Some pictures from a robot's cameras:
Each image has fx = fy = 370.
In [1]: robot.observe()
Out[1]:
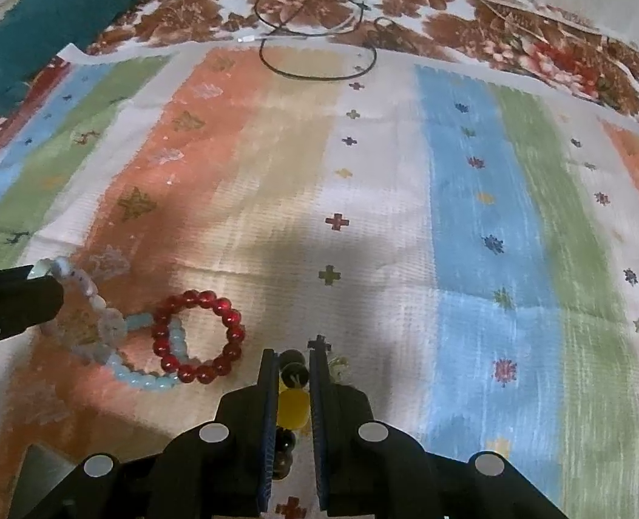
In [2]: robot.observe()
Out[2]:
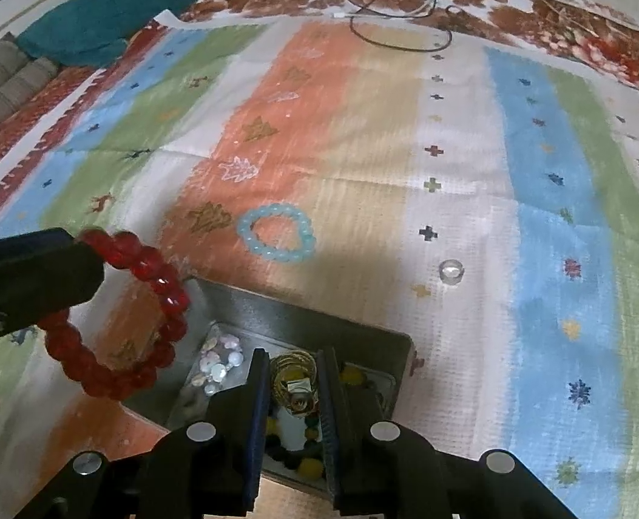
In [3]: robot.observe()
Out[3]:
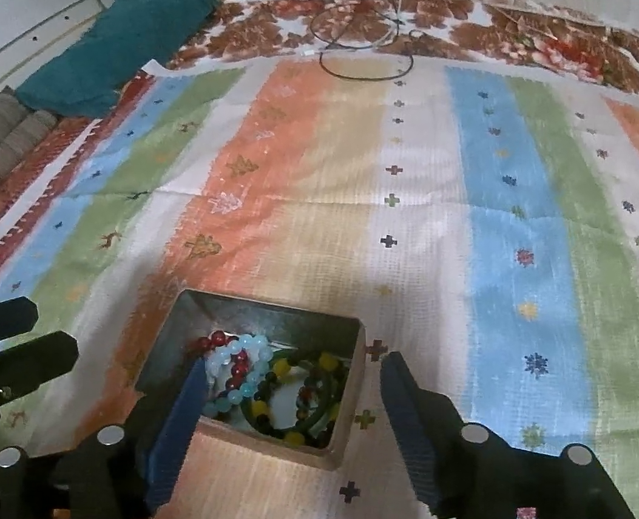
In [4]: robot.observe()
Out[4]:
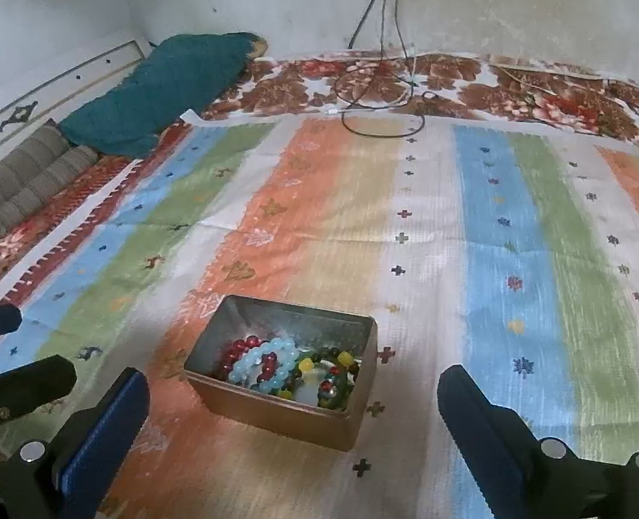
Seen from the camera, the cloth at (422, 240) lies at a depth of 455 millimeters.
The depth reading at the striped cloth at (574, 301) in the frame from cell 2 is 259 millimeters.
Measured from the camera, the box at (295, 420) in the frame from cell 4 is 258 millimeters away.
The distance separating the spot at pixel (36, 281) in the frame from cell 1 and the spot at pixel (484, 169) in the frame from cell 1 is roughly 395 millimeters.
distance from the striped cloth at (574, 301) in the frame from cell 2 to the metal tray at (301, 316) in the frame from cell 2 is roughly 231 millimeters
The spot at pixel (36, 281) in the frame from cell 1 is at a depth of 109 millimeters.
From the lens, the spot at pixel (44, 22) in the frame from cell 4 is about 733 millimeters away.
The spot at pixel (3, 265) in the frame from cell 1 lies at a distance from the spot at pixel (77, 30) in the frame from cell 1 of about 562 millimeters.
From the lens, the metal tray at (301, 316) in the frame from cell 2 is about 207 millimeters away.
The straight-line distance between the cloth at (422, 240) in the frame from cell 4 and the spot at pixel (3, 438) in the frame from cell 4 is 563 millimeters.
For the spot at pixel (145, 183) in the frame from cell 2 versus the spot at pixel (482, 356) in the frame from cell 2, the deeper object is the spot at pixel (145, 183) in the frame from cell 2.
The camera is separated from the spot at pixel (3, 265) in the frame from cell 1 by 276 millimeters.
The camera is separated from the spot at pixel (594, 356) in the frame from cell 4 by 296 millimeters.
